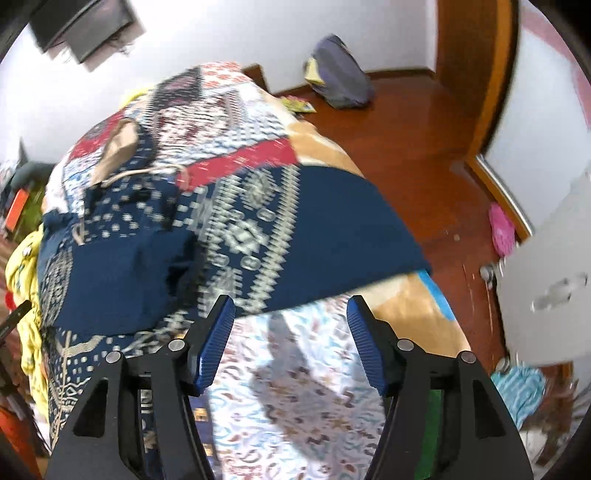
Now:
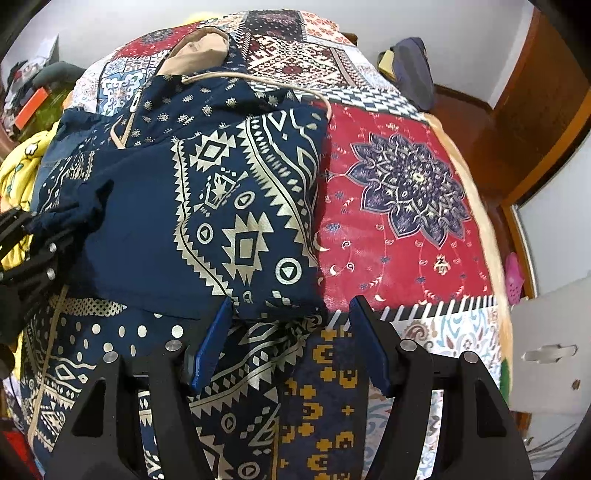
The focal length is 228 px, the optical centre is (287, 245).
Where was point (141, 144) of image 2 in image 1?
[91, 239]
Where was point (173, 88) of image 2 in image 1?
[100, 191]
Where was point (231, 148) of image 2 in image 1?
[126, 234]
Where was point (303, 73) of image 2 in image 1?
[199, 133]
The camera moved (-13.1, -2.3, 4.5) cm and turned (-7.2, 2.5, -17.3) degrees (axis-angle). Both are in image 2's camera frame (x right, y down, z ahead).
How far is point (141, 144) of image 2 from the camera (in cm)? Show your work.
Same point in image 1: (91, 239)
Lens distortion: too large to triangulate
Depth ~ 17.1 cm
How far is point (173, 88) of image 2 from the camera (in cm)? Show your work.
Same point in image 1: (100, 191)
Lens distortion: too large to triangulate
Depth ~ 17.8 cm
